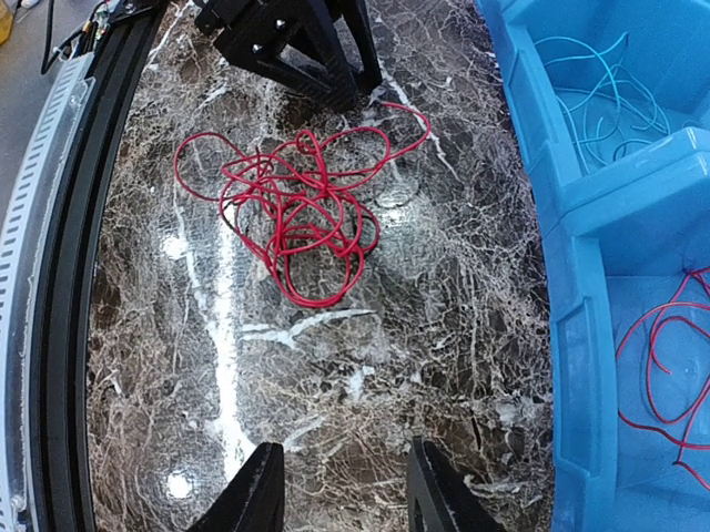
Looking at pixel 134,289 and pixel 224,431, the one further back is pixel 134,289.
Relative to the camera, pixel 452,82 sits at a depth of 24.8 centimetres.
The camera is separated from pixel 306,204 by 22.0 centimetres.
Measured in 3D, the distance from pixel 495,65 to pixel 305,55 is 14.6 centimetres.
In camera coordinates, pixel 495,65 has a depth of 25.3 centimetres.
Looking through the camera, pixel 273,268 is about 20.4 centimetres away.
